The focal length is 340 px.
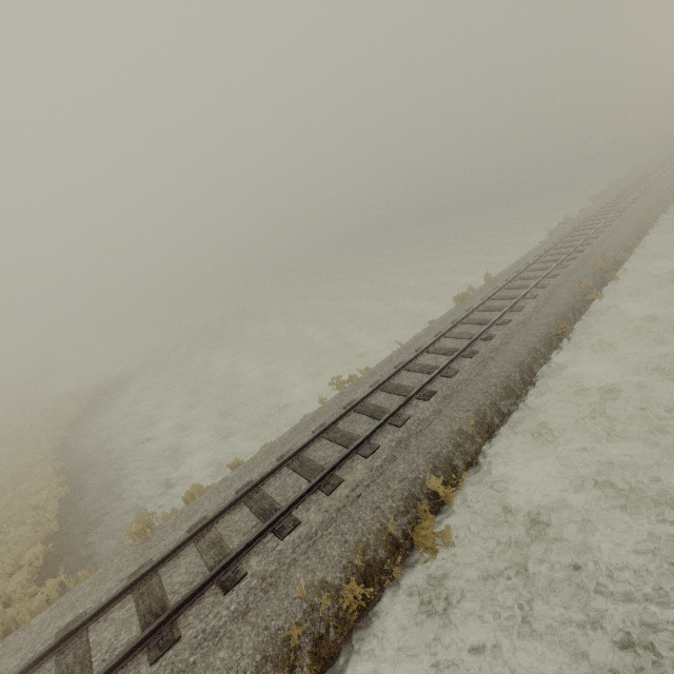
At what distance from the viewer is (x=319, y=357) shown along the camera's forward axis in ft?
65.5

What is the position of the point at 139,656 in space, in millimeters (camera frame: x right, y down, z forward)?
(-3529, 5713, 6023)

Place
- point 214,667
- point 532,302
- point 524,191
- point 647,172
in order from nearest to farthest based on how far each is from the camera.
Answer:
point 214,667
point 532,302
point 647,172
point 524,191

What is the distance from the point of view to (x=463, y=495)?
8070 mm

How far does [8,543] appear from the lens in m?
11.1

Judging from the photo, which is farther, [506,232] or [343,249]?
[343,249]

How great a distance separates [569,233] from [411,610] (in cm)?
2523

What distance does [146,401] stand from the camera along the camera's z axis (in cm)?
2119

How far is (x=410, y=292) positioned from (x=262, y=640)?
24367mm

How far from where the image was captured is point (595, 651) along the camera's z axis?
5.09 metres

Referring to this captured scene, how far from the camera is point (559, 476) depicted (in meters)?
8.05

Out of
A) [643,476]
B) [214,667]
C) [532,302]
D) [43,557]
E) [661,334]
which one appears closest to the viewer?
[214,667]

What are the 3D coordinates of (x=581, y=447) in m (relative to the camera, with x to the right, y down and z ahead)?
(6.29, 2.83, 8.66)

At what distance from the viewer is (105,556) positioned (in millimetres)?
9695

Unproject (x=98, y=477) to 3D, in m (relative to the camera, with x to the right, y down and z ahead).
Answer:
(-9.93, 5.85, 14.03)

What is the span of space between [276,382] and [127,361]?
23930mm

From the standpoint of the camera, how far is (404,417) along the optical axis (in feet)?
32.7

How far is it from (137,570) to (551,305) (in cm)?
1658

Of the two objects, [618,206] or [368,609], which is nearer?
[368,609]
